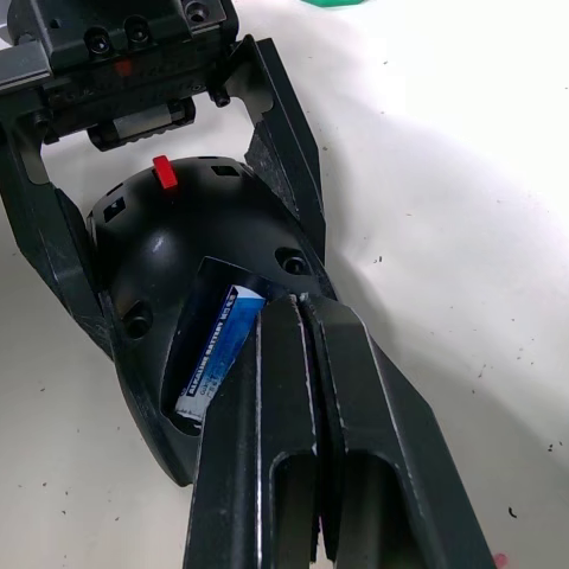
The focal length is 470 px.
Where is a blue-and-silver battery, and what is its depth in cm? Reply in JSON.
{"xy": [218, 349], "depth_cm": 10.7}
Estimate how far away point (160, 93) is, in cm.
15.4
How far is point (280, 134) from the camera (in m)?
0.14
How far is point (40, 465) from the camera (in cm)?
11.6
